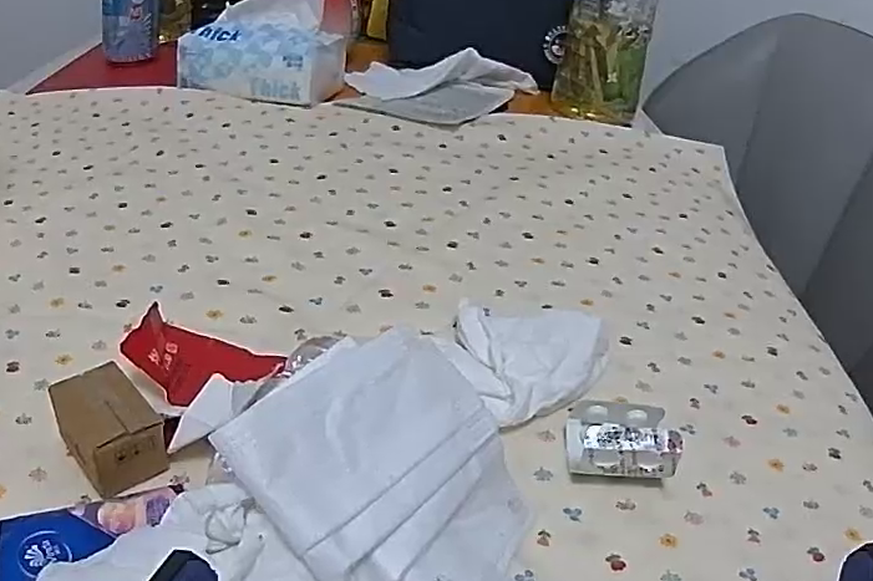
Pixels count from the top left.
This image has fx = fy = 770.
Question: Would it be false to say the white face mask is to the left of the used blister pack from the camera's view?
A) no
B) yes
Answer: A) no

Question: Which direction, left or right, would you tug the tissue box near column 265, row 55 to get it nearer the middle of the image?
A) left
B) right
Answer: B) right

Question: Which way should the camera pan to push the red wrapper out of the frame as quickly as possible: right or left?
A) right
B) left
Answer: A) right

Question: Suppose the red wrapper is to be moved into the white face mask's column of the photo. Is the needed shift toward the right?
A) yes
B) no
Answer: A) yes

